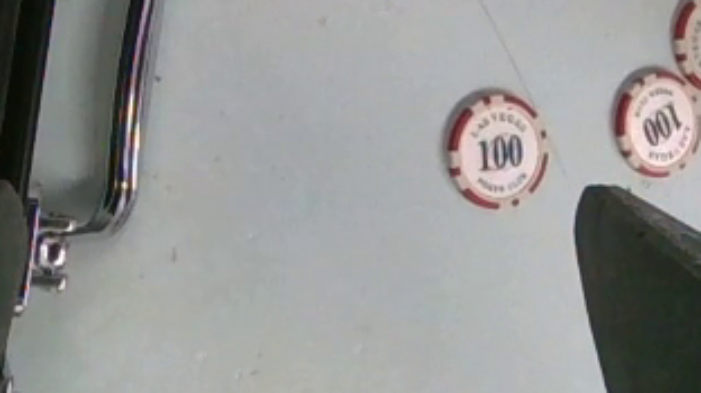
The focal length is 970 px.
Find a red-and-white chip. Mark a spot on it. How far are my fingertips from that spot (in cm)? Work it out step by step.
Where the fingertips would meet: at (289, 205), depth ≈ 14.9 cm
Red-and-white chip: at (493, 144), depth ≈ 33.6 cm
Ahead = object depth − fingertip depth = 33.6 − 14.9 = 18.7 cm
Right of the fingertips ≈ 6.8 cm
Down from the fingertips ≈ 0.1 cm
Distance = √(ahead² + right² + down²) = √(18.7² + 6.8² + 0.1²) = 19.9 cm
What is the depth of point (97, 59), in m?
0.28
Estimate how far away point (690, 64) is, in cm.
37.2
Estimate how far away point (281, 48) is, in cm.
30.8
